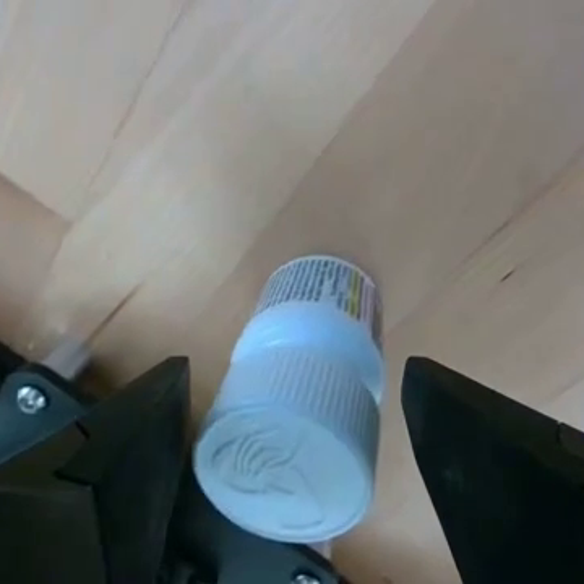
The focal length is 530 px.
Tell me the width of the white cap in the real world.
about 3.1cm
